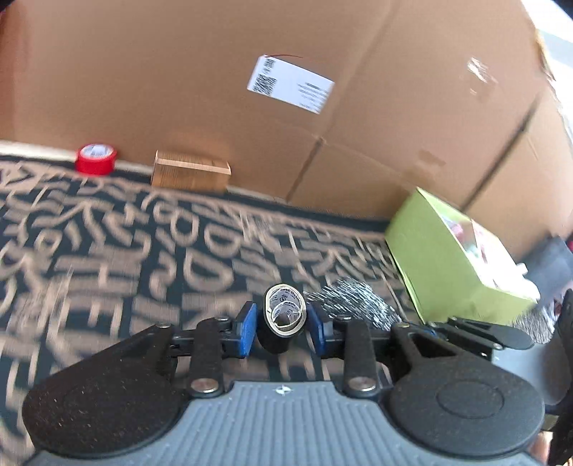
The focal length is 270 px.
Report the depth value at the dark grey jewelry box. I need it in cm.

The camera can't see the dark grey jewelry box from here.

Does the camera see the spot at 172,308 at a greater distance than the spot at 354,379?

yes

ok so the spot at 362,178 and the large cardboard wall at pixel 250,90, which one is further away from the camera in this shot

The spot at 362,178 lies farther out.

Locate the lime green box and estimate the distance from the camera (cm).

451,255, 25 cm

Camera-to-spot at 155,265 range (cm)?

It's roughly 18 cm from the lens.

